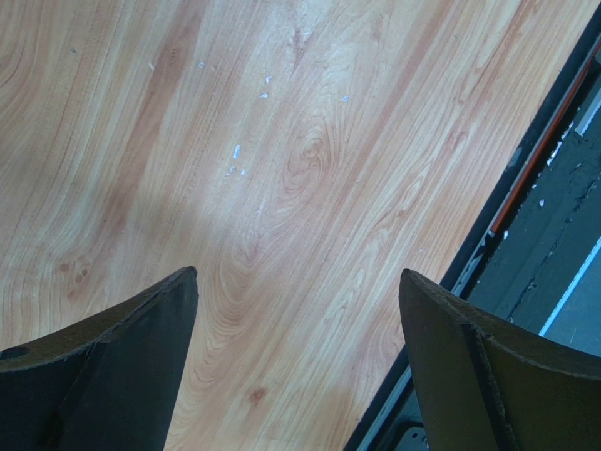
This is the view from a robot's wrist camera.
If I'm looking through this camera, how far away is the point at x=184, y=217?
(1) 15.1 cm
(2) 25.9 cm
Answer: (2) 25.9 cm
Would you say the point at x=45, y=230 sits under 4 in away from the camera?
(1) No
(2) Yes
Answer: (1) No
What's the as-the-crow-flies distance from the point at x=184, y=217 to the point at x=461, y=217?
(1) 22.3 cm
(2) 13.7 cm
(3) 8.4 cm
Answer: (1) 22.3 cm
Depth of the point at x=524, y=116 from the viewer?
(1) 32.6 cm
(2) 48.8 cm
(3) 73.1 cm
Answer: (1) 32.6 cm
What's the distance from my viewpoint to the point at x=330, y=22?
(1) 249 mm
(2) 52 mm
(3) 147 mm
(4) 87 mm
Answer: (1) 249 mm
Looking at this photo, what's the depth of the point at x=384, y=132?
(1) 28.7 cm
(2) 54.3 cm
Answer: (1) 28.7 cm
